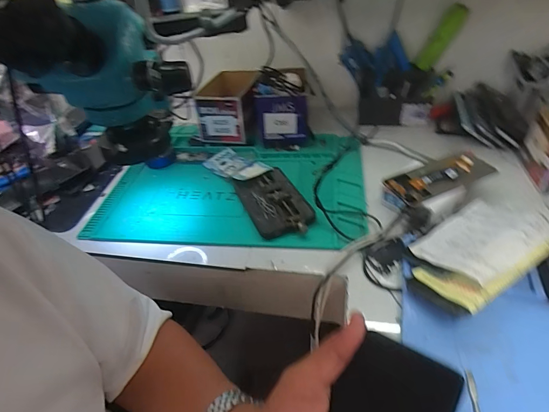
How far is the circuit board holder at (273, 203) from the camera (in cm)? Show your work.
Endpoints: (267, 171), (303, 232)
Real size: about 11.3 cm
Apparent size = sqrt((303 - 267)^2 + (232 - 171)^2) = 71 px
Focal length: about 350 px
Distance = focal length * real size / apparent size = 350 * 11.3 / 71 = 55.7 cm
